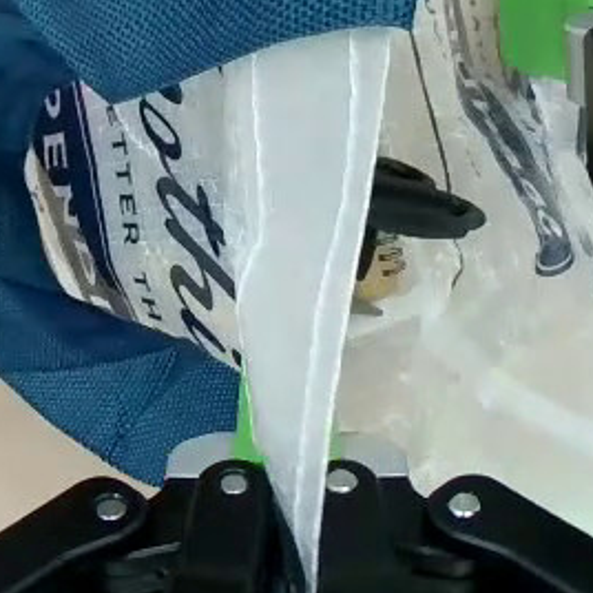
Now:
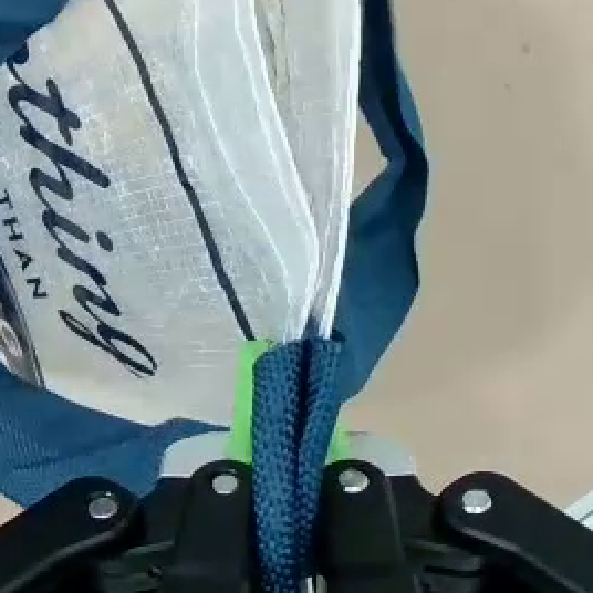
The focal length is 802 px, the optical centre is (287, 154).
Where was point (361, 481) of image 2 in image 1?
on the gripper
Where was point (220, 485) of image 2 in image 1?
on the gripper
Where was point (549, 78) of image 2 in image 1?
out of view
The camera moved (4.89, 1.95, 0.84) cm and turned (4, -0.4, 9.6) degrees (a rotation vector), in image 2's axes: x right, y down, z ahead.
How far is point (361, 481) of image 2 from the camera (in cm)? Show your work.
Match in image 1: it moves with the camera, so can't triangulate
Depth by eye ≈ 10.4 cm
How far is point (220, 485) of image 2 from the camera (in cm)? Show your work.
Match in image 1: it moves with the camera, so can't triangulate
Depth by eye ≈ 10.3 cm
